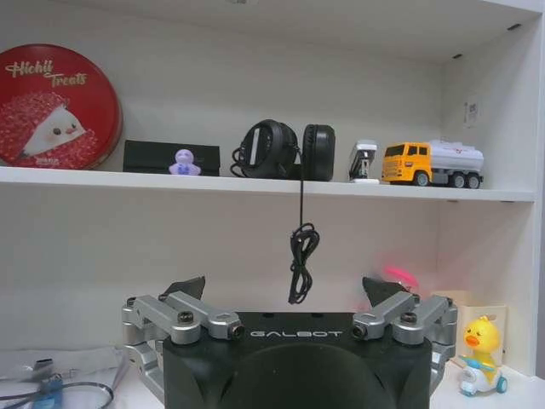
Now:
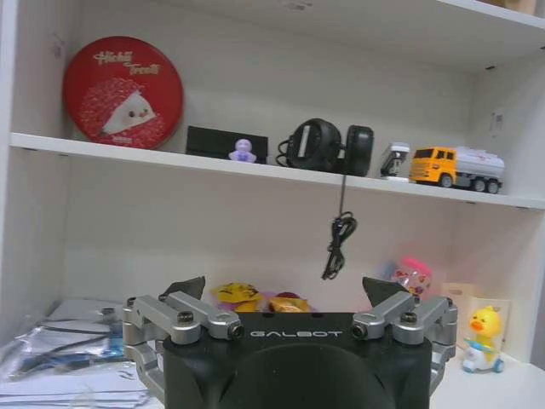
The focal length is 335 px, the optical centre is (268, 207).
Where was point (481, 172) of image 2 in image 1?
[459, 166]
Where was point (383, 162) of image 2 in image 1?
[350, 163]
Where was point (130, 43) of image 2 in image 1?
[50, 50]
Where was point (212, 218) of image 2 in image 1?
[166, 242]
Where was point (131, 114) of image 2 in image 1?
[56, 131]
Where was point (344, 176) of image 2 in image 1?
[301, 182]
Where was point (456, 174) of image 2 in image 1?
[432, 170]
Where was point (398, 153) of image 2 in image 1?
[366, 152]
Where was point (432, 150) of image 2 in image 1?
[403, 146]
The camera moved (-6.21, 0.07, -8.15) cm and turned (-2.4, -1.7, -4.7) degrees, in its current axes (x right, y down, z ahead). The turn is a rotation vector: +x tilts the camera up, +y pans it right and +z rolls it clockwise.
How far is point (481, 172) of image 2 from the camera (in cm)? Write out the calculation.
Same point in image 1: (459, 166)
Lens distortion: small
Corrected for the turn = (459, 166) rotated by (2.4, 1.7, 4.7) degrees = (477, 167)
Disparity in y = 167 - 172 = -5 px, too small to triangulate
Depth ≈ 71.4 cm
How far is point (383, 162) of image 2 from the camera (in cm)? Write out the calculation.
Same point in image 1: (350, 163)
Lens distortion: small
Corrected for the turn = (350, 163) rotated by (2.4, 1.7, 4.7) degrees = (365, 156)
Disparity in x = 365 - 383 = -18 px
Pixels from centre = 365 - 268 = 97 px
Depth = (focal length * move right - pixels from centre * move ahead) / disparity = (335 * (-6.21) - 97 * (-8.15)) / (-18) = (-2080.35 - (-790.55)) / (-18) = -1289.8 / (-18) = 71.7 cm
